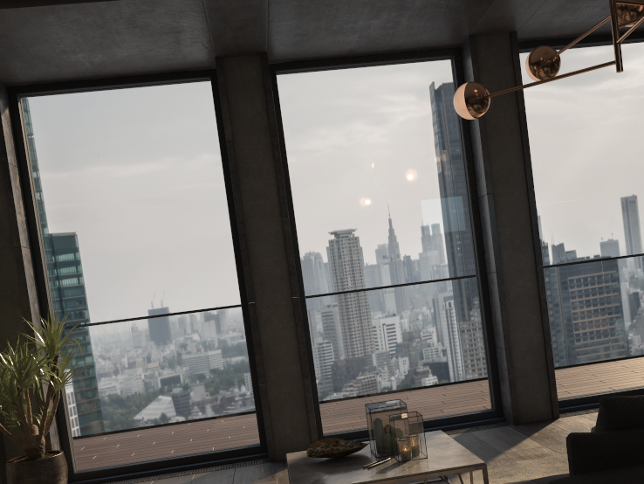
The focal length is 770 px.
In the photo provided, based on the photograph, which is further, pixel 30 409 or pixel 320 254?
pixel 320 254

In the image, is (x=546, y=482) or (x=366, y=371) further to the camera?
(x=366, y=371)

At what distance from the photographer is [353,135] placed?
620 centimetres

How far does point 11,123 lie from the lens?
594 centimetres

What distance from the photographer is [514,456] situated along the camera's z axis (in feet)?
15.8

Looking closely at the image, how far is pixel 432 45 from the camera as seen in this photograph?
6185mm

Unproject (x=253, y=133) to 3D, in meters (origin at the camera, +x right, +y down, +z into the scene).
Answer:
(-0.50, -0.79, 5.87)

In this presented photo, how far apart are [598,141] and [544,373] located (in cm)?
197

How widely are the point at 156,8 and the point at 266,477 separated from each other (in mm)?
3064

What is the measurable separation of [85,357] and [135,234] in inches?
39.9

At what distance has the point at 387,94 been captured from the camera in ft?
20.5

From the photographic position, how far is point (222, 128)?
6.09m

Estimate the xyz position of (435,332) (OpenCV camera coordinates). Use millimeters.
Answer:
(910, 724, 6133)

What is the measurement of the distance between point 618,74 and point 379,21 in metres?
2.24

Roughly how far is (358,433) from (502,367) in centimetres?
126

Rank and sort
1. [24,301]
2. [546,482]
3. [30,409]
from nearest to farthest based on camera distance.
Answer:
[546,482]
[30,409]
[24,301]

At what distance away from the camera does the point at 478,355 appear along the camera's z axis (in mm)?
6148

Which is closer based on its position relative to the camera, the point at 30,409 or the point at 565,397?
the point at 30,409

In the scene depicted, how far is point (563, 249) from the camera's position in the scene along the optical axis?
20.6 feet

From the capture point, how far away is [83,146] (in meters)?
6.04

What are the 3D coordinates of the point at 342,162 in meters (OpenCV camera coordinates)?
(0.17, -0.61, 6.18)

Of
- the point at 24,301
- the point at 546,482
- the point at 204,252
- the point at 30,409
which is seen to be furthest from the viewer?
the point at 204,252

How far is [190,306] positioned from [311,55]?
212cm
